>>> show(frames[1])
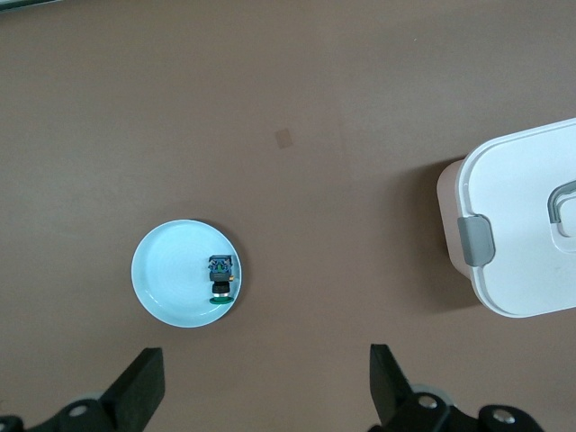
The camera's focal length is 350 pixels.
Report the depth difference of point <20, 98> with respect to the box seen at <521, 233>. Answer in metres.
0.141 metres.
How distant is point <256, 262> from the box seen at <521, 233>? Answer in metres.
0.386 metres.
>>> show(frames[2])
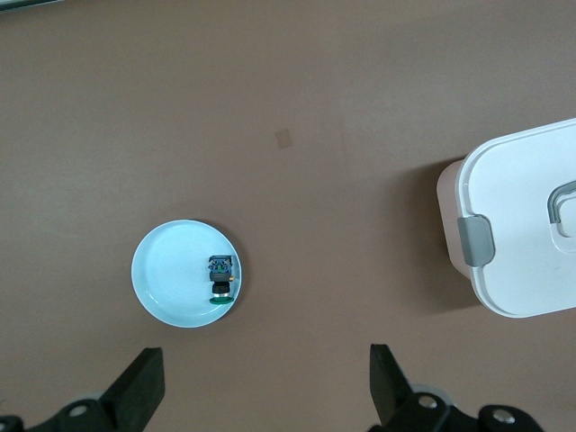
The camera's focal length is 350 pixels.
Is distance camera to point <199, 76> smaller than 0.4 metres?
No.
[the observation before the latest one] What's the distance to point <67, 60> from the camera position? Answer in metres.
0.563 metres.
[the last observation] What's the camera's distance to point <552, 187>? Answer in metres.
0.423 metres.
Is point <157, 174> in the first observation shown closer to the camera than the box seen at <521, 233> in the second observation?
No.
